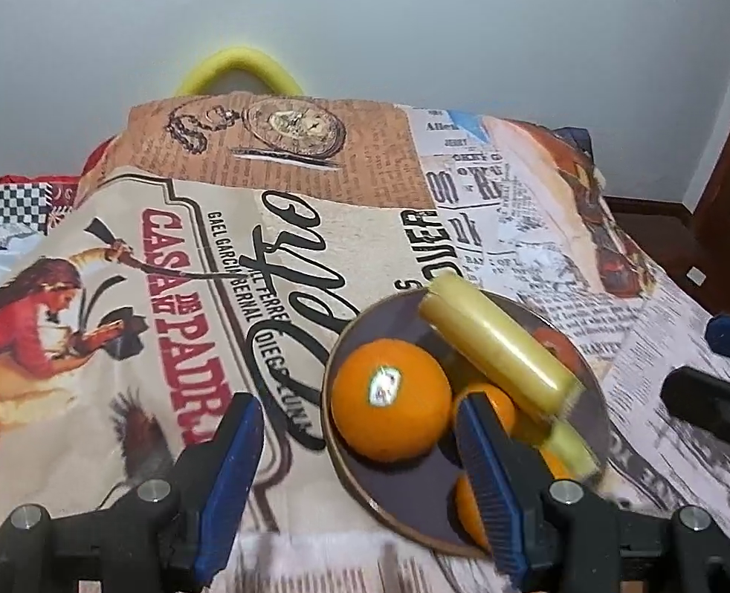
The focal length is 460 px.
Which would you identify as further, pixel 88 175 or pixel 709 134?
pixel 709 134

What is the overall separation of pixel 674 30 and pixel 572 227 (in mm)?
1546

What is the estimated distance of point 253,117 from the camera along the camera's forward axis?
503 mm

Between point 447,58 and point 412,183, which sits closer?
point 412,183

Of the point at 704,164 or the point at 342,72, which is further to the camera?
the point at 704,164

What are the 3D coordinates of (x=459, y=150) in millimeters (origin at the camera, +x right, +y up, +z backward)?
(120, 184, -550)

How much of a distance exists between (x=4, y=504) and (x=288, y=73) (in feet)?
4.04

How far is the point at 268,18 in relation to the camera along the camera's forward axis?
1042mm

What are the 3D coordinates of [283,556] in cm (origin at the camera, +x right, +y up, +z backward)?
(-4.1, -13.2, -20.2)

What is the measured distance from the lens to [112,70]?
3.317 feet

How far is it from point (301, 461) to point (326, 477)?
17 mm

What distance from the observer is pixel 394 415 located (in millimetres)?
218

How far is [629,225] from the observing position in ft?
5.70

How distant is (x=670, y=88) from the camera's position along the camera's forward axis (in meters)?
1.41

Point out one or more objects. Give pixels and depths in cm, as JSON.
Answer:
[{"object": "plate", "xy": [414, 496], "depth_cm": 23.3}]

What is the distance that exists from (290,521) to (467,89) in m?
1.38

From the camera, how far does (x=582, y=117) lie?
1.45m

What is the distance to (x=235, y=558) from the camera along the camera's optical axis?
19.6cm
